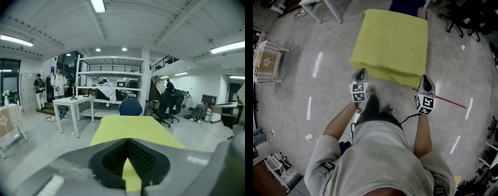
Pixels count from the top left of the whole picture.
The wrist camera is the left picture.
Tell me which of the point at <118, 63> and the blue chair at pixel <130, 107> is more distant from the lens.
Probably the point at <118, 63>.
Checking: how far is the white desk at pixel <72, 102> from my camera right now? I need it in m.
Close to 1.007m.
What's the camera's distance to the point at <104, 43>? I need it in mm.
Close to 2132mm.
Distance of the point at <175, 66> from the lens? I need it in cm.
Roughly 351.7cm.
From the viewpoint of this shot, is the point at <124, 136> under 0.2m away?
no
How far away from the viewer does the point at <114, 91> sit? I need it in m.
Its depth is about 1.792m.
